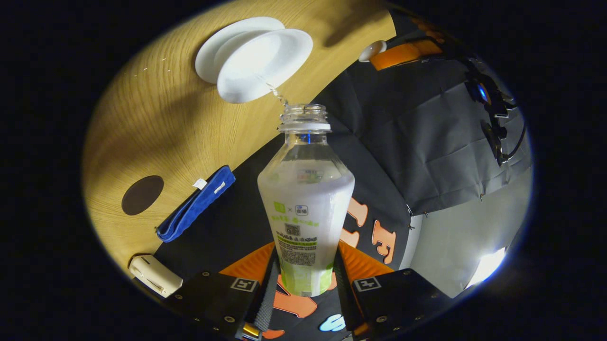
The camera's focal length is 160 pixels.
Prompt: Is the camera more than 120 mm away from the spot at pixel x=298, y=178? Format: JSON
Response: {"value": false}

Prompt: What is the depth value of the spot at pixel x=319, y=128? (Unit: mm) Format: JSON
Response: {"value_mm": 75}

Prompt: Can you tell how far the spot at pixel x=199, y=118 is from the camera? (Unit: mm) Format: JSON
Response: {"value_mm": 162}

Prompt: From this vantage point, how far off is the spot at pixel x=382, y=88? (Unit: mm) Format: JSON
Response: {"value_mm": 705}

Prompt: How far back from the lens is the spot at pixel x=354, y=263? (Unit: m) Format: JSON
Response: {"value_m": 0.087}

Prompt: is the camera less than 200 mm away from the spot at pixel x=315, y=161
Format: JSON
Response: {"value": true}

